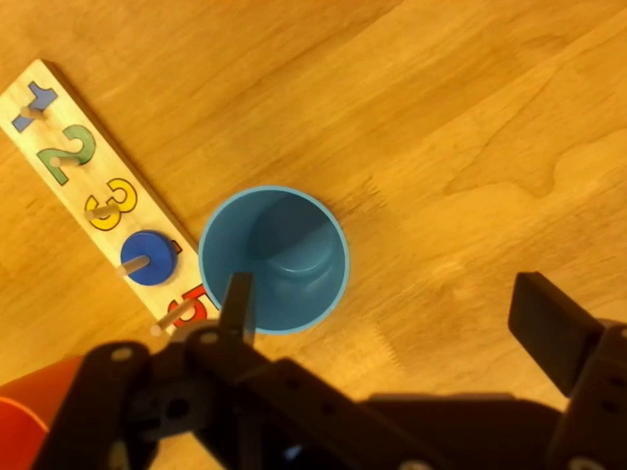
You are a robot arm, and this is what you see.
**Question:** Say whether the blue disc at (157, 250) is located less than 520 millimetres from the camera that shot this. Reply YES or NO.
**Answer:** YES

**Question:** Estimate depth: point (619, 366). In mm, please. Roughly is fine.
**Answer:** 99

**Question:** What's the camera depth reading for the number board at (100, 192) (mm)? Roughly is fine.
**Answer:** 330

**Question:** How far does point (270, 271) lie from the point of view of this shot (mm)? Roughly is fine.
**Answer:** 327

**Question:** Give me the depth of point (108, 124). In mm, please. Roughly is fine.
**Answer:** 331

